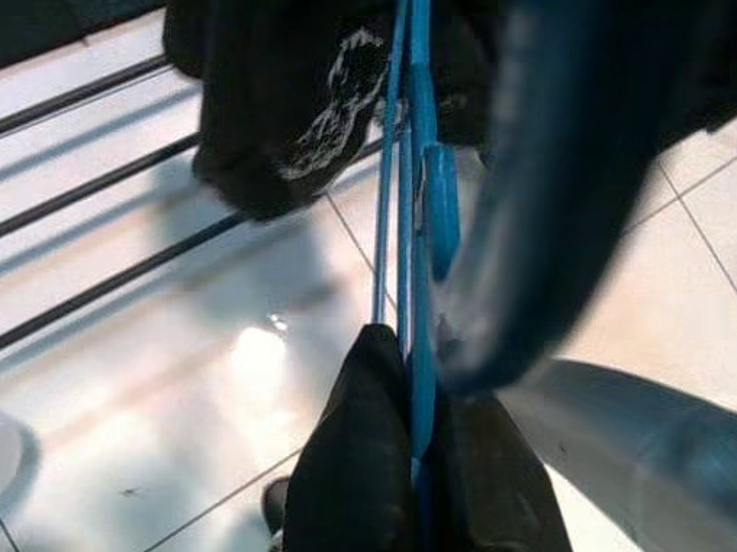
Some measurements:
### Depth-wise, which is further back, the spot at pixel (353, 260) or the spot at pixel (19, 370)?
The spot at pixel (353, 260)

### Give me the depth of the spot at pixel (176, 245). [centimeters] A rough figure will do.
75 cm

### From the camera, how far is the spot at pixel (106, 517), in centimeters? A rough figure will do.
71 cm

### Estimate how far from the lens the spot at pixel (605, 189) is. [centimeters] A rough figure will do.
7 cm

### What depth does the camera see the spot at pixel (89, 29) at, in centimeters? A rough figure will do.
78 cm

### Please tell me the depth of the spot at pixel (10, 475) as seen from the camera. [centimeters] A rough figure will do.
68 cm

